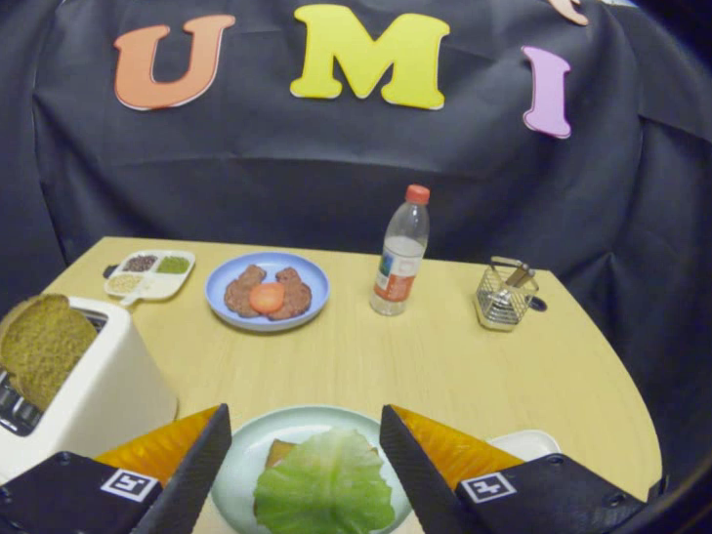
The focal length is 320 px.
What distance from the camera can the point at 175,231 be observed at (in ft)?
2.355

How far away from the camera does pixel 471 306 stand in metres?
0.565

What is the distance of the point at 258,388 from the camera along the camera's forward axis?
1.137 ft

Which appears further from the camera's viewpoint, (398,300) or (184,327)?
(398,300)

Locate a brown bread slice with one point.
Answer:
(43, 347)

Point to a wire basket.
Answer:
[505,295]

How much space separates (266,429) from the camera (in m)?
0.278

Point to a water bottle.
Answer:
(402,253)

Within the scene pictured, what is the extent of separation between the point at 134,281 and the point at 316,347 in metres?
0.351

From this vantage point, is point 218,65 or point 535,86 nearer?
point 218,65

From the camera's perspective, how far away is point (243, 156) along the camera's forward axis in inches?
25.87

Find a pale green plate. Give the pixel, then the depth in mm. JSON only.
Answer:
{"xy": [256, 456], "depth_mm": 252}

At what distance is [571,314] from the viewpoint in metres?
0.570

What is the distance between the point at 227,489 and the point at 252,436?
0.248 feet

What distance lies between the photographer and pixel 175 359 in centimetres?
35.4

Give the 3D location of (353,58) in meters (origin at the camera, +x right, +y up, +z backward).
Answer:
(0.015, 0.540, -0.555)

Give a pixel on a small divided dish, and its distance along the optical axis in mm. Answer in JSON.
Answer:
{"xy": [150, 274], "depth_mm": 483}

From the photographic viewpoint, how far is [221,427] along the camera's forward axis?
0.113 meters

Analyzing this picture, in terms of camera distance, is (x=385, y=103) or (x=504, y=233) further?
(x=504, y=233)

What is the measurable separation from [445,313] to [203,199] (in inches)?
24.45

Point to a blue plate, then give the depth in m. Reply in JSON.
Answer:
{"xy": [222, 295], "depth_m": 0.481}

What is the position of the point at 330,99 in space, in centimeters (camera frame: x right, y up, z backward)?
(-4.3, 43.5, -61.2)

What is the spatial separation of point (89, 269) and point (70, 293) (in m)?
0.094
